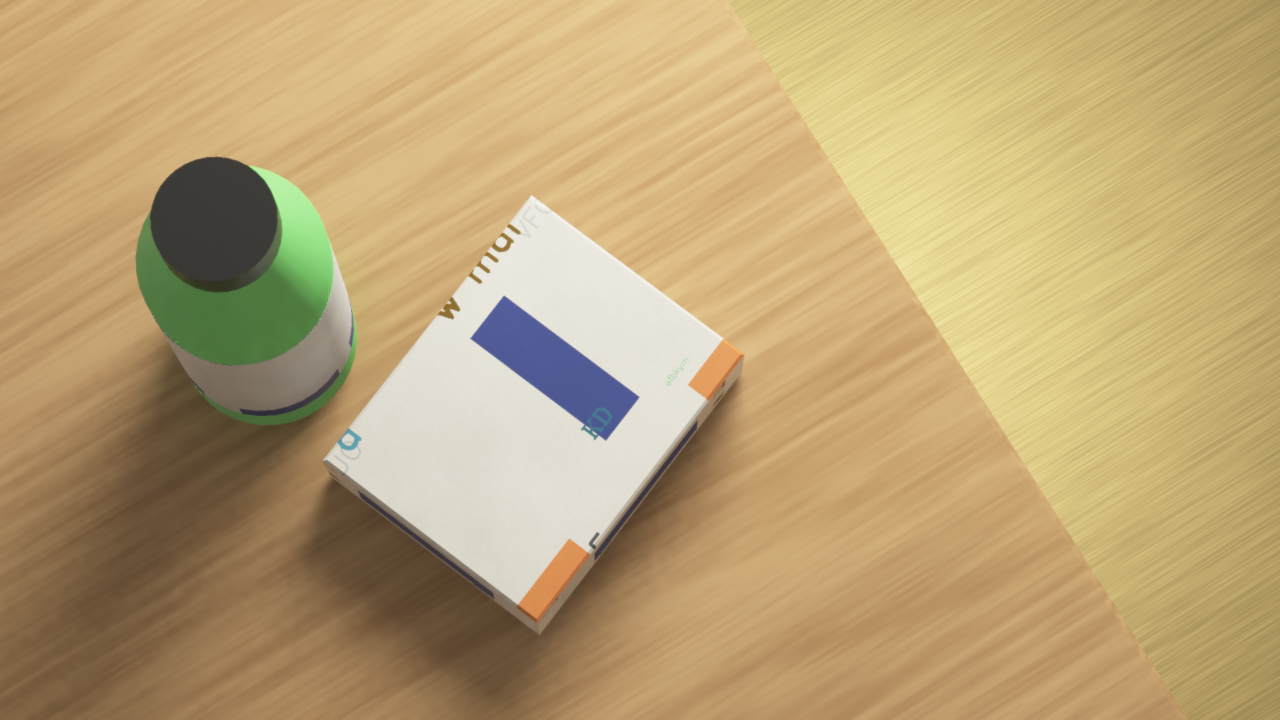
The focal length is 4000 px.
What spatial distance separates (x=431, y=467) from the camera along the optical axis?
1049 millimetres

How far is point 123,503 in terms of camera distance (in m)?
1.07

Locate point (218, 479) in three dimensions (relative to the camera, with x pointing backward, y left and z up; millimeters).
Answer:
(-1076, 114, -32)

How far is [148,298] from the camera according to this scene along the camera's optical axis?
977 millimetres

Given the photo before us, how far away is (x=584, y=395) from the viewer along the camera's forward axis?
1.05 metres

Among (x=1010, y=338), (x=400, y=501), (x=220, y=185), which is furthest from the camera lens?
(x=1010, y=338)

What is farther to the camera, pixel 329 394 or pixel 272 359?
pixel 329 394

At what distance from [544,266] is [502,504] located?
0.07m

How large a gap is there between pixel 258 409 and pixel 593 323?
0.09 meters

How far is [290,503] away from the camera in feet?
3.53

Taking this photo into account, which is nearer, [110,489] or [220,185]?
[220,185]

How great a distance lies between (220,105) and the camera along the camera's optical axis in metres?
1.10

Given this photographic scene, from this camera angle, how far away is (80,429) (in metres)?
1.08

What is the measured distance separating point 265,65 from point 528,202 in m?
0.09

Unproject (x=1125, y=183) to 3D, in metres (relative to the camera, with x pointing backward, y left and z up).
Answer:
(-1.901, -0.231, 0.084)

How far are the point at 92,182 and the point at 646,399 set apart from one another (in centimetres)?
16.7

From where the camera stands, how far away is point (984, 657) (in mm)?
1068

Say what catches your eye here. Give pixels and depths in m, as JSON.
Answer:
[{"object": "box", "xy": [534, 414], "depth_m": 1.052}]
